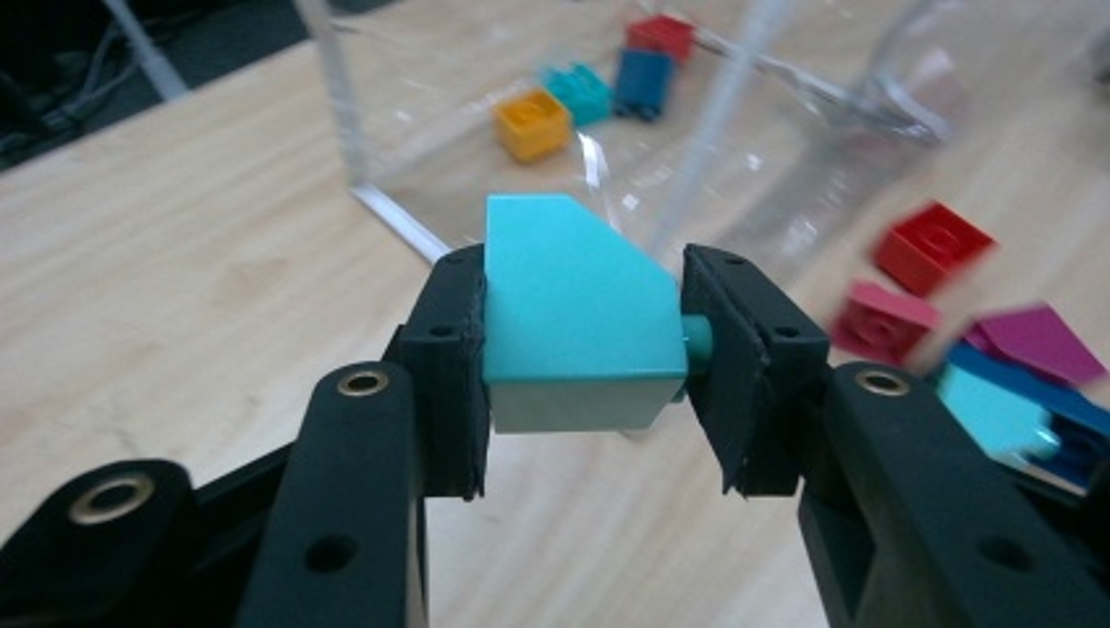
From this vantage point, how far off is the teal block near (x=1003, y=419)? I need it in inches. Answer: around 7.2 inches
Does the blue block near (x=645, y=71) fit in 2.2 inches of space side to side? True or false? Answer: true
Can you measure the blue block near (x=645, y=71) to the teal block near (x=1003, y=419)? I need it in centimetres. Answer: around 24.0 centimetres
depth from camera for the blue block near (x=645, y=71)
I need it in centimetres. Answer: around 32.2 centimetres
